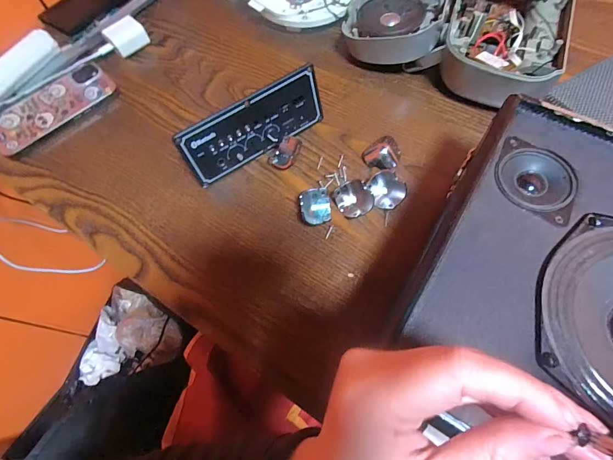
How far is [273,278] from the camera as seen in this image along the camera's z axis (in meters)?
0.302

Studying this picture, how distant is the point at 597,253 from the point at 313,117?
267 millimetres

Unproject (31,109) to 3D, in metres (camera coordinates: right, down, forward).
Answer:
(-0.304, -0.133, 0.371)

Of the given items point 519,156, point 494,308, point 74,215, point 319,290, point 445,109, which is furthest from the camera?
point 445,109

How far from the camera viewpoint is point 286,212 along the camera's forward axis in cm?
32.9

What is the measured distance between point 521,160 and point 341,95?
0.215m

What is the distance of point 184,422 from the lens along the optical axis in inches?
15.34

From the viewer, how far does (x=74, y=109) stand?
0.378 m

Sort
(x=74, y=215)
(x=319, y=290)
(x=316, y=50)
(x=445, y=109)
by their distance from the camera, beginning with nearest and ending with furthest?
(x=319, y=290) < (x=74, y=215) < (x=445, y=109) < (x=316, y=50)

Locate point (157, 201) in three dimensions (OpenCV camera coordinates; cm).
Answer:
(-15.0, -2.8, 33.8)

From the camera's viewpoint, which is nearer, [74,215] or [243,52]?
[74,215]

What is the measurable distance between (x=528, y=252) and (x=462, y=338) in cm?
7.1

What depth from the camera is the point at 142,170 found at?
0.354 meters

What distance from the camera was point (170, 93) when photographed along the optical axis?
1.295 ft

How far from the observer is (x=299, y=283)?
29.9 centimetres

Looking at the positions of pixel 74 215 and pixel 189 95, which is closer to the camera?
pixel 74 215

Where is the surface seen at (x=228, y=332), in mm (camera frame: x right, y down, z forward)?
(-67, 88, 289)

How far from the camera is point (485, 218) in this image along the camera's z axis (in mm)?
221

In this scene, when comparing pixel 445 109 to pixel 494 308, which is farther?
pixel 445 109

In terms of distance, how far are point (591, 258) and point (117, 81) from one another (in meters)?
0.482

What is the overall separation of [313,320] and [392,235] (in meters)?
0.107

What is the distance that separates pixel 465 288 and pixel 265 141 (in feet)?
0.773

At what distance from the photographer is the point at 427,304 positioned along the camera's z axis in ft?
0.653
